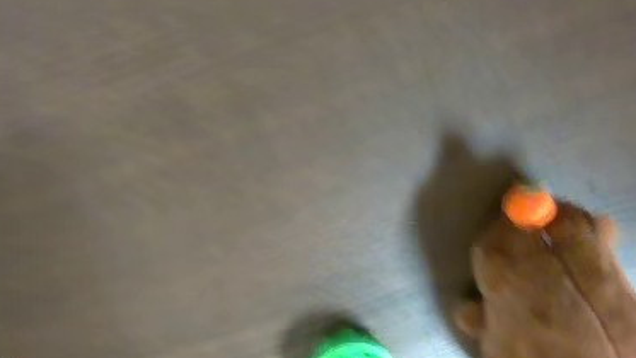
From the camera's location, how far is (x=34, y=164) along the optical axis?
28.6 centimetres

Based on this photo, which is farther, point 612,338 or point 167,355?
point 167,355

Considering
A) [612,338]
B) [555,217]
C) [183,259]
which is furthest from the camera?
[183,259]

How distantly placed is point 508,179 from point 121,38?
0.23 metres

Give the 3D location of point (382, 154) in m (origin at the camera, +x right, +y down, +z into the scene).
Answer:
(0.036, -0.014, 0.312)

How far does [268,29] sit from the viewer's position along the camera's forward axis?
0.29m

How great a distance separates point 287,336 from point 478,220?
131mm

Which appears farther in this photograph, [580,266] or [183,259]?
[183,259]

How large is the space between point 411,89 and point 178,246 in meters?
0.15

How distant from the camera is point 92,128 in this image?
0.29 metres

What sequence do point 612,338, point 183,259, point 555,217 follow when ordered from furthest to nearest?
point 183,259 → point 555,217 → point 612,338

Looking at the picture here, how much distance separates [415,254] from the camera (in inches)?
12.75

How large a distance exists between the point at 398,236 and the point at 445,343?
0.249 ft

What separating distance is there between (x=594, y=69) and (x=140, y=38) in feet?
0.83

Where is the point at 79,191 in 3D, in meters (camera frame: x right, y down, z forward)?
(-0.128, 0.007, 0.292)

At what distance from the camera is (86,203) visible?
29.3 cm

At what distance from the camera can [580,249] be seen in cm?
27.1

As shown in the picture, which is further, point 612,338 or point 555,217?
point 555,217

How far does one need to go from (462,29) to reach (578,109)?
0.08 m

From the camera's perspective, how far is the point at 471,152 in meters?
0.32

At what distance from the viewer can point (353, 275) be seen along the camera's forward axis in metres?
0.32

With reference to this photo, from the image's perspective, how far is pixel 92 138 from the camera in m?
0.29

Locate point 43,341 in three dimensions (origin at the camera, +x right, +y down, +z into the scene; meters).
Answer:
(-0.154, 0.091, 0.301)
